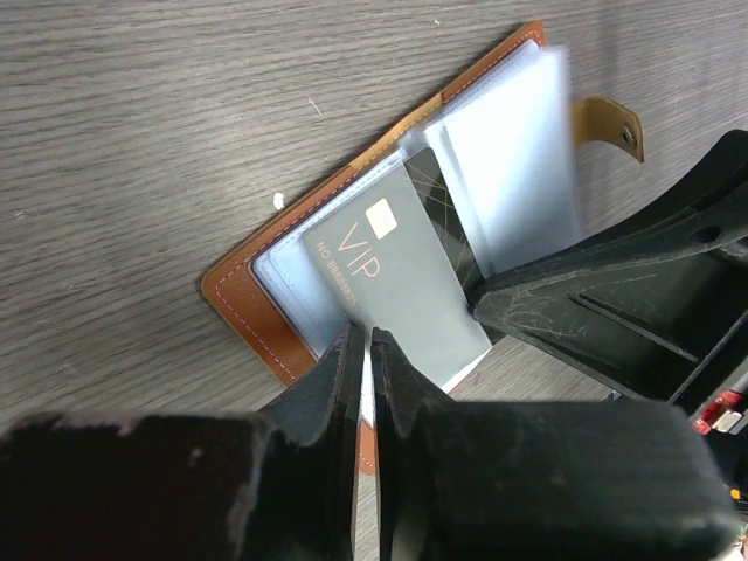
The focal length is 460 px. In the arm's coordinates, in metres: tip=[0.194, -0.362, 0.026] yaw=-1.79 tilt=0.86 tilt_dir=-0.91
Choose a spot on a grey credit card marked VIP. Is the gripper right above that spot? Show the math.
Grey credit card marked VIP: pixel (392, 275)
Spot straight below the gripper: (343, 328)
Offset right in the image ≈ 0.013 m
Offset up in the image ≈ 0.018 m
Image right, in the arm's axes = (cos(yaw), sin(yaw)) = (cos(-1.79), sin(-1.79)) = (-0.217, -0.976)
Image up, in the arm's axes = (-sin(yaw), cos(yaw)) = (0.976, -0.217)
Move = offset right · image right + offset up · image up = 0.013 · (-0.217, -0.976) + 0.018 · (0.976, -0.217) = (0.015, -0.017) m
Target = tip + move = (0.194, -0.362) + (0.015, -0.017) = (0.209, -0.379) m
Length of the move = √(0.015² + (-0.017)²) = 0.023 m
Lined up (within 0.02 m)? 0.023 ≥ 0.02, so no
